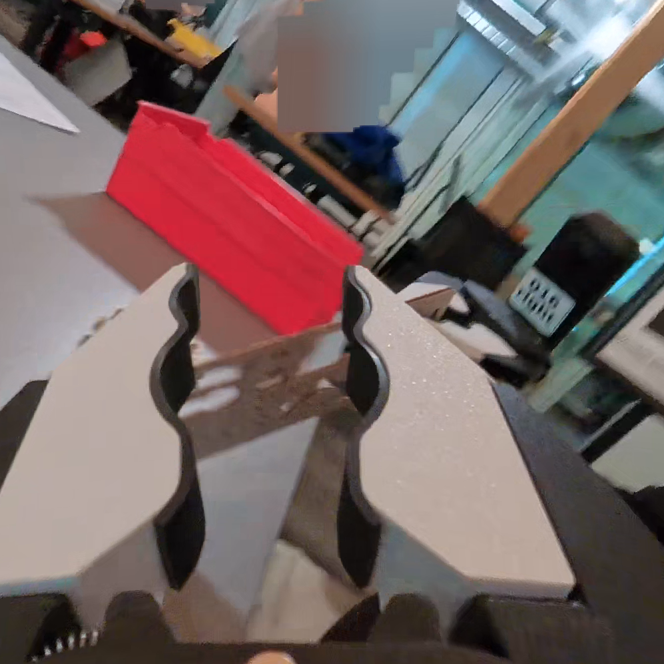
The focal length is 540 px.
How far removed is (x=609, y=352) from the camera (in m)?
0.886

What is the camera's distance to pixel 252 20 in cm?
214.0

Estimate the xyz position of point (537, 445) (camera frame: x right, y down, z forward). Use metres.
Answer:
(0.030, 0.017, 0.085)

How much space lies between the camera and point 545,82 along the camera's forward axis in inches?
203.07

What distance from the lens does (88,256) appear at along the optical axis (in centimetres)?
42.5

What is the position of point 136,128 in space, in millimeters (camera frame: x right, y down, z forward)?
(-203, -210, 527)

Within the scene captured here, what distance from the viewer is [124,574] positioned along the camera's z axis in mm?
64

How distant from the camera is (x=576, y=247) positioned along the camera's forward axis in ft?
1.151

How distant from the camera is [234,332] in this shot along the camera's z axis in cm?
50.6

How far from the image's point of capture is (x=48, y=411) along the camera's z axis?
0.270 feet

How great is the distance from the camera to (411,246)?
103.94 inches
